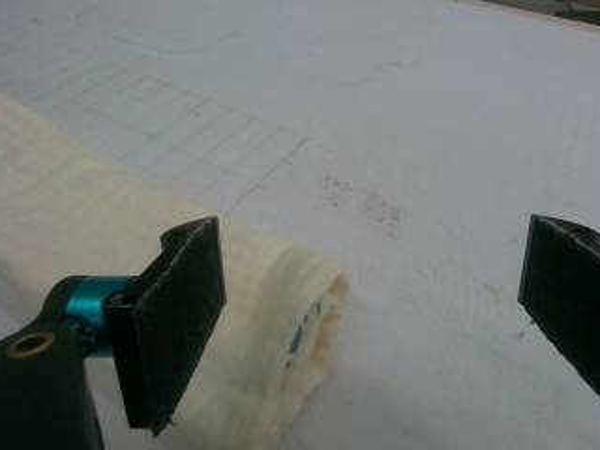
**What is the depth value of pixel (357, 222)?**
Around 195 millimetres.

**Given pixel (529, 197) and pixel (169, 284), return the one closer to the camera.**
It's pixel (169, 284).

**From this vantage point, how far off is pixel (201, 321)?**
Roughly 92 millimetres from the viewpoint.

